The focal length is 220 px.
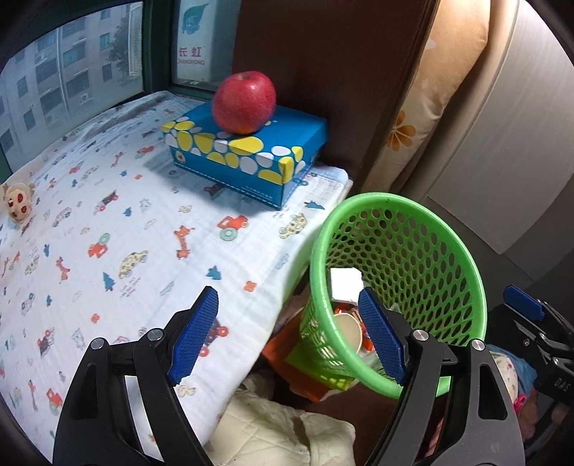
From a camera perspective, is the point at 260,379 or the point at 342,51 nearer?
the point at 342,51

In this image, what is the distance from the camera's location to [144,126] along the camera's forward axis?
0.426m

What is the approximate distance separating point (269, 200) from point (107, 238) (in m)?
0.251

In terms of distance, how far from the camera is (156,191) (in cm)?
30.6

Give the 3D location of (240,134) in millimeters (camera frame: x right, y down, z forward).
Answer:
(-65, -129, 270)

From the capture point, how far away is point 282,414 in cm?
31.3

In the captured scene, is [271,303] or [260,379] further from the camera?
[260,379]

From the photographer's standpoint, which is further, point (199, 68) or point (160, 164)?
point (199, 68)

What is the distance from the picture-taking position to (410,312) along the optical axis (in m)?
0.359

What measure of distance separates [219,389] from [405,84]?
450 millimetres

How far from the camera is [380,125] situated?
0.300 meters

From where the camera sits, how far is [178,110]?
0.489 meters

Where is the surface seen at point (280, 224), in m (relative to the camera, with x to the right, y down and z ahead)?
(-0.012, -0.010, 0.295)

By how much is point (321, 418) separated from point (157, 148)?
650mm

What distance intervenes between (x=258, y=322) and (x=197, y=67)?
40.53 inches

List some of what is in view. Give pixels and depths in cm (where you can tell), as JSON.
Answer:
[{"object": "window", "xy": [72, 75]}, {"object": "apple", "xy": [244, 101], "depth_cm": 22.5}, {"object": "blue box", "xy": [251, 150], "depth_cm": 24.8}, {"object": "small toy", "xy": [19, 202]}, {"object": "cloth", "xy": [108, 222], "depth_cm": 25.6}]

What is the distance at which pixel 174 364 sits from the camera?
2.36 inches

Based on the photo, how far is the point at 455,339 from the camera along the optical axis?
218 mm
